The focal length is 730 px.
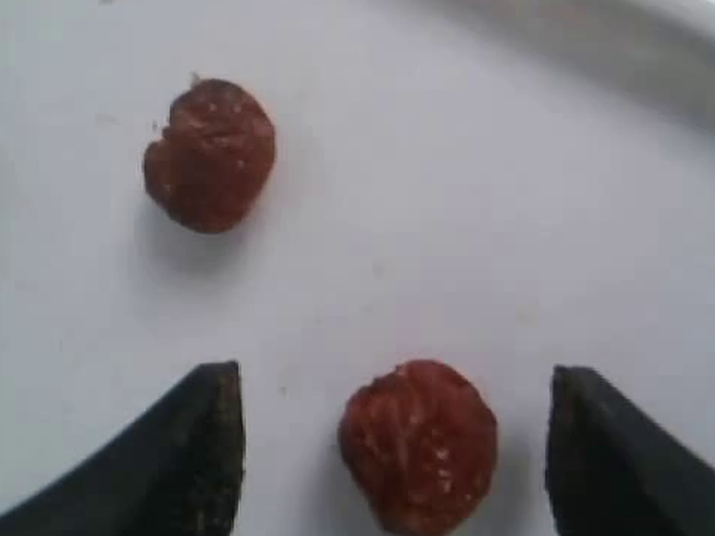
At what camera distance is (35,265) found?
0.147m

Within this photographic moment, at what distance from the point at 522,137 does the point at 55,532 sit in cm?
9.1

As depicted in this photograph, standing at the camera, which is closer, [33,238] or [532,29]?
[532,29]

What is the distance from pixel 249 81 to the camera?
0.132m

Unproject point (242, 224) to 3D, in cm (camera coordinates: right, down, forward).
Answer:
(-2.2, -0.8, 13.8)

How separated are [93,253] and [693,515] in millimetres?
113

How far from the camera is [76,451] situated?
15.5 centimetres

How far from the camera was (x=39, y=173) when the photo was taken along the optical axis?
14.2 cm

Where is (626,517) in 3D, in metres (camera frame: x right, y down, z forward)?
(0.032, 0.029, 0.087)

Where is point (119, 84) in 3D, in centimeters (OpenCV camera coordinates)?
(-4.3, -3.4, 13.6)

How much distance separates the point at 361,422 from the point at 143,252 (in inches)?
2.11

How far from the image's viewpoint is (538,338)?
133mm

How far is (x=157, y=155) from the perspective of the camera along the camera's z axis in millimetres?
121

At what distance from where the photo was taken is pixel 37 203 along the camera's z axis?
14.4cm

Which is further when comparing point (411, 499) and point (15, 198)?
point (15, 198)

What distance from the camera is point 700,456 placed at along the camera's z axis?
0.436 ft

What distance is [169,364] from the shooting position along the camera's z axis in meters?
0.147

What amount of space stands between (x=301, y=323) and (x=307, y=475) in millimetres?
31

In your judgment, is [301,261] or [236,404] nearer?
[236,404]

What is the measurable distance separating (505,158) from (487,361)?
0.038 m
